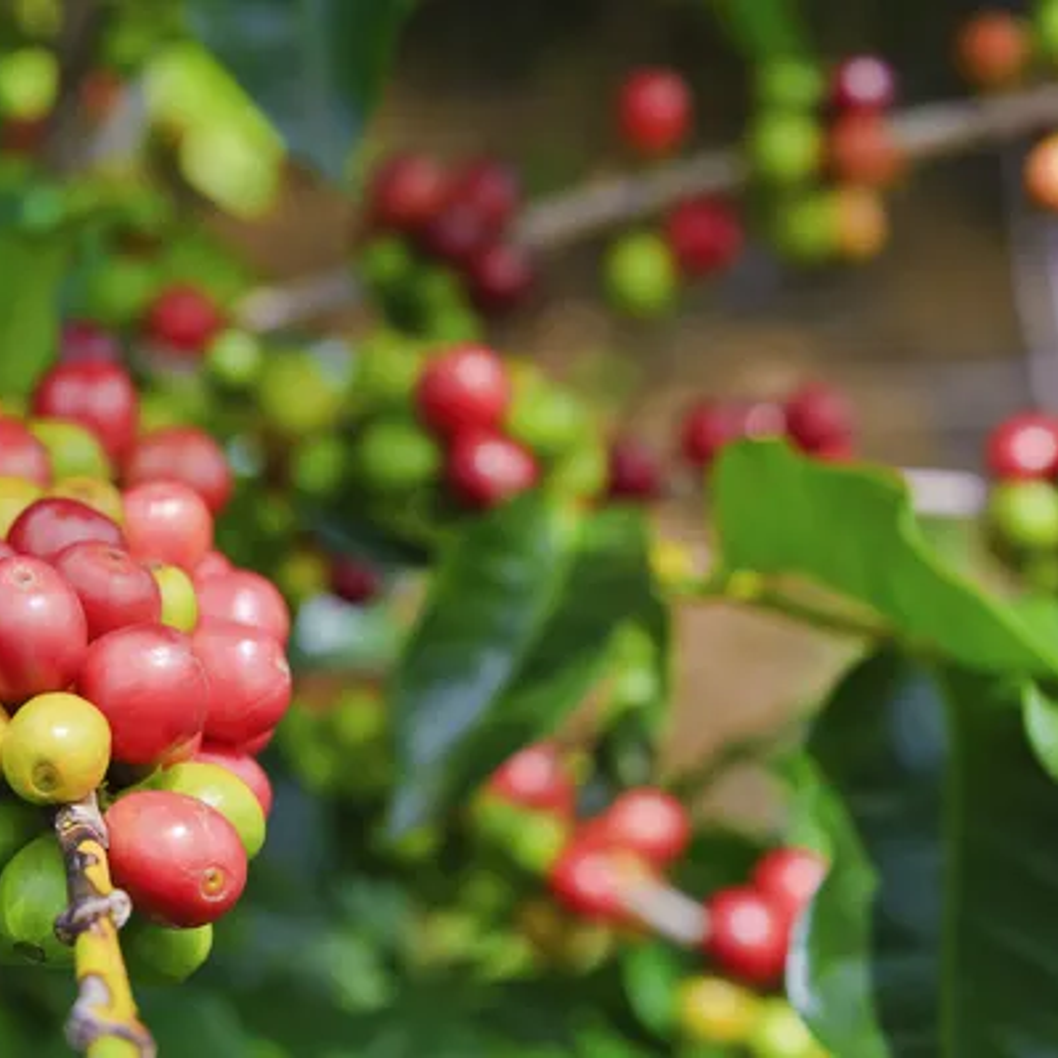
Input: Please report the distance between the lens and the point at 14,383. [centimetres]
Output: Looks like 32.3 cm.
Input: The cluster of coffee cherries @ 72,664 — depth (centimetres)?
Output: Roughly 22.9 cm from the viewpoint.
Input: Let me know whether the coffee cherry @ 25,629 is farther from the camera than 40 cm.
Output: No.
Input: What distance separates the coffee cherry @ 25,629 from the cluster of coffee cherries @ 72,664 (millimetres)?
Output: Straight line: 7 mm.
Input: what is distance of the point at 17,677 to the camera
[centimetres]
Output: Somewhere near 22.7 cm.
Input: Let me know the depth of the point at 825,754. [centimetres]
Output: Maybe 33.6 cm.
